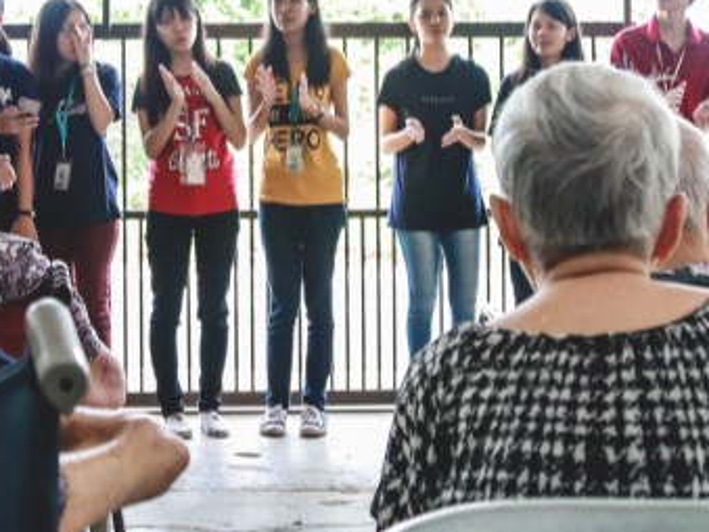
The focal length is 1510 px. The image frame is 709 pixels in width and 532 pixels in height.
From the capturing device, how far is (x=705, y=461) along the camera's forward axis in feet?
4.83

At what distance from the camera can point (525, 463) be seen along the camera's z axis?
147cm

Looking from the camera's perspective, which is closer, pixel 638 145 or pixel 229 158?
pixel 638 145

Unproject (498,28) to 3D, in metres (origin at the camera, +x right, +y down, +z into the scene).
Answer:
(0.63, -1.04, 6.70)

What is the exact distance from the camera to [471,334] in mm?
1574

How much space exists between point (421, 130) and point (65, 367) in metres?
4.75

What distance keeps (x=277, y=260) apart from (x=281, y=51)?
810 mm

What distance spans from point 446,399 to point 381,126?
176 inches

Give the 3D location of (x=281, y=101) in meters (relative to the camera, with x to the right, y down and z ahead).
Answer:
(-0.28, -0.63, 5.79)

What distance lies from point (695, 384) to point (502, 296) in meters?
6.21

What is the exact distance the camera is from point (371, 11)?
21.5m

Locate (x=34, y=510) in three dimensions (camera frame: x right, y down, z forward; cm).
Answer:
(-27, 20, 124)

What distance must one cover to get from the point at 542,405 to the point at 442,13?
15.0 ft

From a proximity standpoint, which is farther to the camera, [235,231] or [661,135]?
[235,231]

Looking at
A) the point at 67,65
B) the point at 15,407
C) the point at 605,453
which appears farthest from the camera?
the point at 67,65

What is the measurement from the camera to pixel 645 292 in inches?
62.7

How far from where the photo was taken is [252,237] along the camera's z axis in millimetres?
7189

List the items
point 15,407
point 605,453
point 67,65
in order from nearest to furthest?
1. point 15,407
2. point 605,453
3. point 67,65

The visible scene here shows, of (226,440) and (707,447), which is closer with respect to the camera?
(707,447)

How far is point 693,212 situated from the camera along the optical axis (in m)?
2.44

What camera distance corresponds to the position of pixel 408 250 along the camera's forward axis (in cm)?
585

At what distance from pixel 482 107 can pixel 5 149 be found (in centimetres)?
185

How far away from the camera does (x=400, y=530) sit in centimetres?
118
